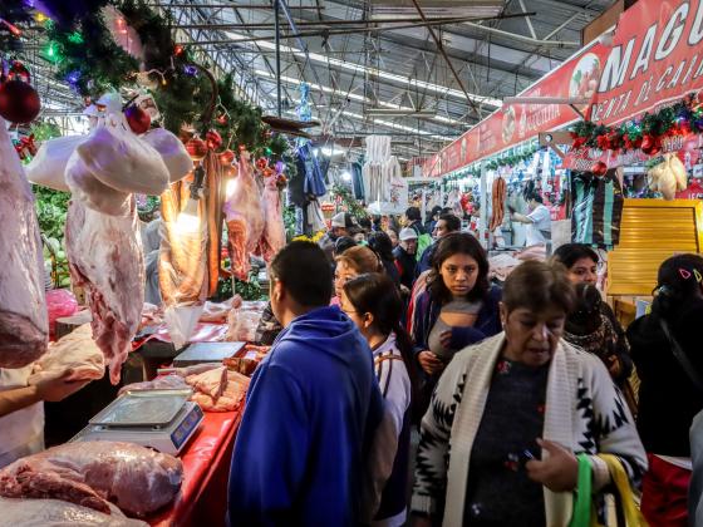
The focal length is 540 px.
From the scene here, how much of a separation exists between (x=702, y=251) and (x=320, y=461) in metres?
5.77

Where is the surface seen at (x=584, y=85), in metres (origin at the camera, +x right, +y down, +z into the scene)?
(2.41, -1.84, 5.66)

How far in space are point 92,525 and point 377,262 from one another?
2724mm

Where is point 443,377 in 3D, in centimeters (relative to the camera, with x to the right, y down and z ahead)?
(35, 44, 209)

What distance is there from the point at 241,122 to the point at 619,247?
4.31 metres

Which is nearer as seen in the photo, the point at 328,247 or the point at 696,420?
the point at 696,420

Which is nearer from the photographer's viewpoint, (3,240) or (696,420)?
(3,240)

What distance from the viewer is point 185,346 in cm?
392

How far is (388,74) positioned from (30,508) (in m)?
16.1

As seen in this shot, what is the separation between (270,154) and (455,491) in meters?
3.57

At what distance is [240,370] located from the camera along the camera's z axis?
344cm

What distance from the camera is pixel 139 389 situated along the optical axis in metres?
2.82

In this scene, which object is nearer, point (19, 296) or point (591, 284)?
point (19, 296)

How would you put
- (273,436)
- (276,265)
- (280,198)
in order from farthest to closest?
1. (280,198)
2. (276,265)
3. (273,436)

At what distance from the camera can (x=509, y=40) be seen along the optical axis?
37.9ft

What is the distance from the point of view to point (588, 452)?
1.78 m

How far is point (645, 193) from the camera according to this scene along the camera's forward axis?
29.1 ft

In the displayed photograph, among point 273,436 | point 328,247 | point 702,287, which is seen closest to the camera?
point 273,436

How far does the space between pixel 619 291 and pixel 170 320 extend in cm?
450

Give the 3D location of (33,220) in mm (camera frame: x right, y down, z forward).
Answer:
(-793, -108, 1329)

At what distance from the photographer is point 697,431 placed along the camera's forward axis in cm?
216

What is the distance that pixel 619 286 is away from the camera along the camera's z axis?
18.7 feet

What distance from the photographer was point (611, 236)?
5670mm
